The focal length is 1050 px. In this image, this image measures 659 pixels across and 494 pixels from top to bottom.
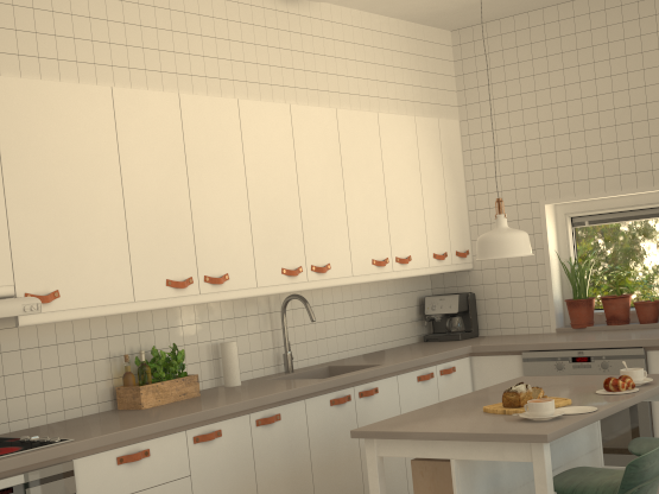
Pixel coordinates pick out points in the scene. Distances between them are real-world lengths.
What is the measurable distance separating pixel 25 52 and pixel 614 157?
3.56 meters

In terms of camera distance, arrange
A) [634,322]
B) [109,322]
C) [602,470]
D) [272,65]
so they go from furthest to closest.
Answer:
[634,322], [272,65], [109,322], [602,470]

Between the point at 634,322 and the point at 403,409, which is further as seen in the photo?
the point at 634,322

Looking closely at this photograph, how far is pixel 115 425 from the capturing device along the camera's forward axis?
13.6 ft

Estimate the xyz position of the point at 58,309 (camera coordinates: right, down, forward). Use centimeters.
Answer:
(-107, 25, 413)

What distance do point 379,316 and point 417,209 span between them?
2.32 feet

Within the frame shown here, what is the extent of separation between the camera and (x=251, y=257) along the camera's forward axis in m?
5.08

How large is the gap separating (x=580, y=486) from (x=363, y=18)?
333 cm

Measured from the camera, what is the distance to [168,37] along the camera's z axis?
4781 millimetres

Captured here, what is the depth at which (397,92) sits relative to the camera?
628 centimetres

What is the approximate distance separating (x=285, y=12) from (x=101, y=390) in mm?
2166

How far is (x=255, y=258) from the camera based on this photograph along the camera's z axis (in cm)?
511

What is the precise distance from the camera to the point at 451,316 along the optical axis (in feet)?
21.9

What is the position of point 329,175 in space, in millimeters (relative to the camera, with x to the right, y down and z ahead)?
(-1, -381, 5655)

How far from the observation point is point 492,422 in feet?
12.4

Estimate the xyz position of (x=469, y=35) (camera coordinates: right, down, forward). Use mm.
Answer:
(885, -1336, 6778)

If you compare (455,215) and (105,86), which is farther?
(455,215)

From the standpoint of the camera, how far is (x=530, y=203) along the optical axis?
658 cm

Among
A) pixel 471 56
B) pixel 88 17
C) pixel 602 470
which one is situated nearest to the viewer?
pixel 602 470

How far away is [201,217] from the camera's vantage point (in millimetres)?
4830

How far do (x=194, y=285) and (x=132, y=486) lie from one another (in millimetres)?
1046

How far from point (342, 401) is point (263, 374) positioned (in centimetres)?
60

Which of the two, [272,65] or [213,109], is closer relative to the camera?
[213,109]
